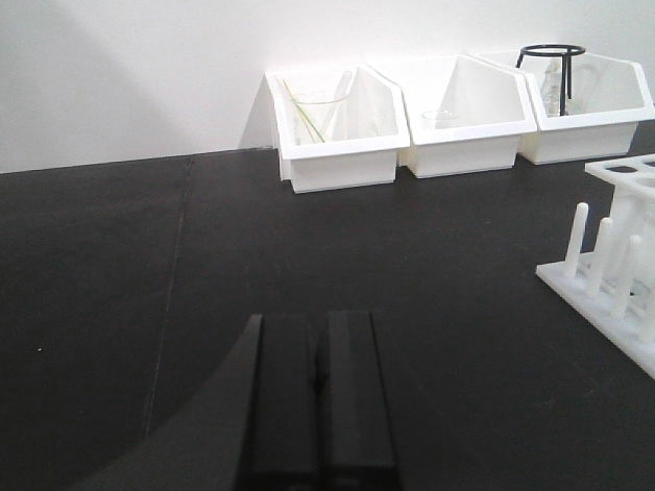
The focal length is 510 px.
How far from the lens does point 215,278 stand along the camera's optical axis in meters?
0.477

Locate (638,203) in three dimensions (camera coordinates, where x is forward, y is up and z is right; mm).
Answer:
(384, 31, 227)

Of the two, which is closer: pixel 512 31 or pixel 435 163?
pixel 435 163

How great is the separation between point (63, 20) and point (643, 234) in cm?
72.4

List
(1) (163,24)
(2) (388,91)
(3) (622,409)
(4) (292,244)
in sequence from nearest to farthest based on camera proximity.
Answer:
(3) (622,409)
(4) (292,244)
(2) (388,91)
(1) (163,24)

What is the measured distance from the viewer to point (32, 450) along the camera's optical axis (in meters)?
0.317

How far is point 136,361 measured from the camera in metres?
0.384

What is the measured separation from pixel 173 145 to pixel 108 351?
18.48 inches

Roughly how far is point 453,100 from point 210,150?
15.41 inches

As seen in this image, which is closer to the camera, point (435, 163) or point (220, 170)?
point (435, 163)

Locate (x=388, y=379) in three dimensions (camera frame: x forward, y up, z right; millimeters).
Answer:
(91, -23, 11)

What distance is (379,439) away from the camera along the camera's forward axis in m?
0.077

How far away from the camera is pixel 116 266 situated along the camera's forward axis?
507mm

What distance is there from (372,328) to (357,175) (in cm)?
54.3

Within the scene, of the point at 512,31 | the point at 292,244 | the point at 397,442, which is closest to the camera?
the point at 397,442

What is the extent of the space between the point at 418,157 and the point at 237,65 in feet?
1.030

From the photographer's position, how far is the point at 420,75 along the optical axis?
2.627ft

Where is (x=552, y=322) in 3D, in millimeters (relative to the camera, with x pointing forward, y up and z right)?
(401, -58, 170)

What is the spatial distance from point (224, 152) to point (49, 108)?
0.256 meters

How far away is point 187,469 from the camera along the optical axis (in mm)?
65

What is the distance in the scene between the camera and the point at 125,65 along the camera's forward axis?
72.3 cm

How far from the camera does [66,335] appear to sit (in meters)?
0.414
